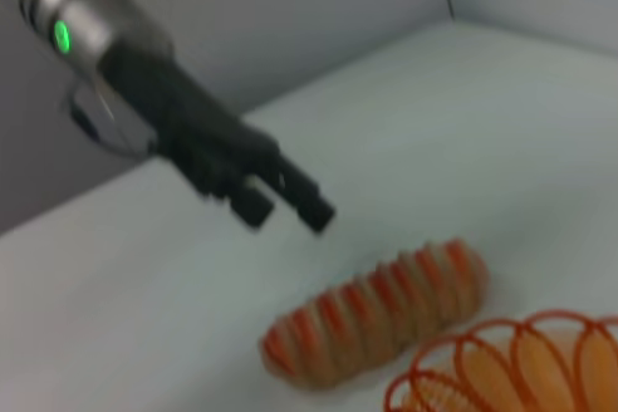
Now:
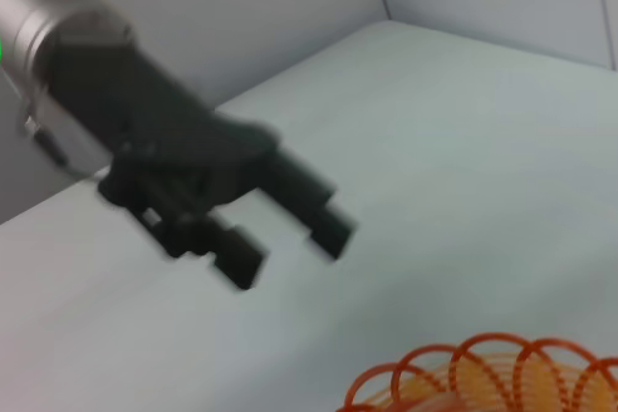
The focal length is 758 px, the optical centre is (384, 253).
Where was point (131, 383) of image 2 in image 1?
[198, 356]
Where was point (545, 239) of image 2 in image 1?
[604, 233]
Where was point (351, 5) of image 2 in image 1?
[413, 3]
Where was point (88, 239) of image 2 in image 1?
[156, 221]
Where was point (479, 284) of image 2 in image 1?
[537, 274]
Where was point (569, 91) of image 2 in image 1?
out of view
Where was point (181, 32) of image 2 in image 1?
[249, 25]
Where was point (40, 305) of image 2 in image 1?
[111, 281]
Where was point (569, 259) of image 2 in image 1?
out of view
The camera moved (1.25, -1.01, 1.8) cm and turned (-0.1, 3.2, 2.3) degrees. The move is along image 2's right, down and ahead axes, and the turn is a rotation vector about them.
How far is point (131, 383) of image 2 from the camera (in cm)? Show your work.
In image 1: (198, 356)
Lens distortion: small
Corrected for the turn = (198, 356) rotated by (0.1, -3.2, -2.3) degrees = (157, 365)
Disparity in x = 157 − 131 = 26 px
Pixels from centre = 157 − 384 = -227 px
Depth = (focal length × move right − pixels from centre × move ahead) / disparity = (758 × 1.25 − (-227) × 1.8) / 26 = (947.5 − (-408.6)) / 26 = 1356.1 / 26 = 52.2 cm
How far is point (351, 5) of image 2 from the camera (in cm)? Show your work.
In image 1: (413, 3)
Lens distortion: small
Corrected for the turn = (413, 3) rotated by (0.1, -3.2, -2.3) degrees = (361, 1)
Disparity in x = 361 − 351 = 10 px
Pixels from centre = 361 − 384 = -23 px
Depth = (focal length × move right − pixels from centre × move ahead) / disparity = (758 × 1.25 − (-23) × 1.8) / 10 = (947.5 − (-41.4)) / 10 = 988.9 / 10 = 98.9 cm
